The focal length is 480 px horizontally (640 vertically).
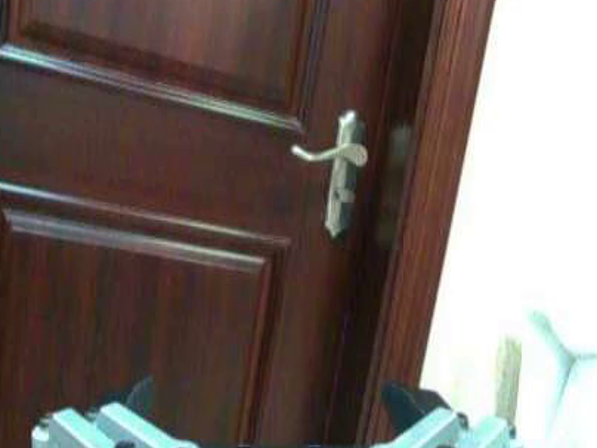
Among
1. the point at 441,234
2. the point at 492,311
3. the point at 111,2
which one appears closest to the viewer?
the point at 111,2

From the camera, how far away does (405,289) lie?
28.22 inches

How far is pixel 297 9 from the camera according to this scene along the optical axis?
0.73 meters

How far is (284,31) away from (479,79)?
27.8cm

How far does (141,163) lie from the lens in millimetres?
687

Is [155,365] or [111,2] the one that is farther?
[155,365]

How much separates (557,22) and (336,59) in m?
0.32

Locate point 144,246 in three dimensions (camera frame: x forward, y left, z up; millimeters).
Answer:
(706, 233, -25)

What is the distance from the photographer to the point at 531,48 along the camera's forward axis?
748mm

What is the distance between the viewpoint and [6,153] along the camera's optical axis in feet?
2.06

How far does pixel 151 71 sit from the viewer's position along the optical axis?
67.4 cm

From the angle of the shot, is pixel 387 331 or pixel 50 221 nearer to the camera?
pixel 50 221

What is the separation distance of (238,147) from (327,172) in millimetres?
146

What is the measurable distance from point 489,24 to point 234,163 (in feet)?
1.26

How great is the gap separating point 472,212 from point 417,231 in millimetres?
105

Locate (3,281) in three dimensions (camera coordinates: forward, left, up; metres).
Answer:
(0.650, 0.424, -0.062)

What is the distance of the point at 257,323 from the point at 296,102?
269 mm

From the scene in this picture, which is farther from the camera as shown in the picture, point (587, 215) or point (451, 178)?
point (587, 215)

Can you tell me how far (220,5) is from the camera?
27.19 inches

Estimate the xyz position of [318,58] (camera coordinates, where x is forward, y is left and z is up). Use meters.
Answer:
(0.748, -0.027, 0.189)

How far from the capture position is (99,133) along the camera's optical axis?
2.174 ft

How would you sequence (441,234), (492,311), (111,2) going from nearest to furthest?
1. (111,2)
2. (441,234)
3. (492,311)

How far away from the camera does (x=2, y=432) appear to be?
681 millimetres
